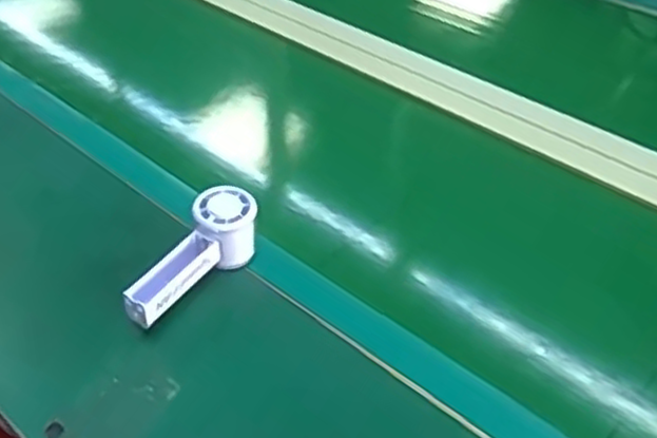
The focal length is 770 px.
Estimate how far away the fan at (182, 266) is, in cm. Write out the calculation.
Edges: (248, 191), (143, 329)
True span ≈ 15.6 cm
Span in the image = √((248 − 143)² + (329 − 191)²) = 173 px
Distance from the camera = focal length × true span / span in the image = 770 × 15.6 / 173 = 69.4 cm
